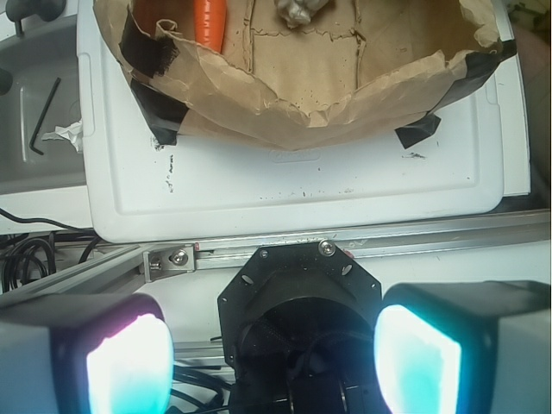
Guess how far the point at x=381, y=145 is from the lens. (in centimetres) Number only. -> 27.1
